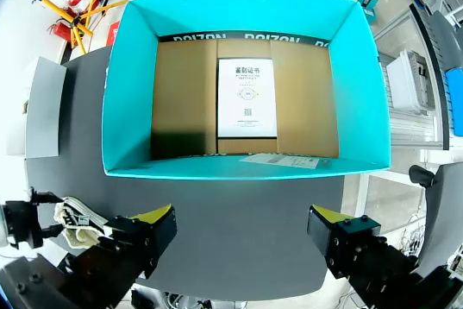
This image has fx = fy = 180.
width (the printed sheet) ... 114 mm.
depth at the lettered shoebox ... 255 mm.
